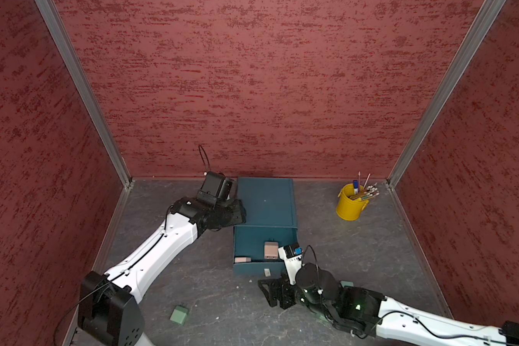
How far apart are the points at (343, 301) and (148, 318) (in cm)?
59.7
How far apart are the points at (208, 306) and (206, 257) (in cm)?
17.1
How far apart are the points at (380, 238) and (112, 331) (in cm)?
94.6
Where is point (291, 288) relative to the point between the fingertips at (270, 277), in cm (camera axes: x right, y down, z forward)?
4.1, -0.2, -9.8
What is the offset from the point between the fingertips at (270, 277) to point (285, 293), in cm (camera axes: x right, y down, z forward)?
2.6, 1.0, -10.3
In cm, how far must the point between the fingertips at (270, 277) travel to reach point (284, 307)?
11.3
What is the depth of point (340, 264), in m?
0.985
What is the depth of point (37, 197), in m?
0.743
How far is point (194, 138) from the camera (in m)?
1.104
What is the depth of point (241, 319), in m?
0.858
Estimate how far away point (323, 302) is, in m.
0.562
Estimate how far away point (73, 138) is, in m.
0.894
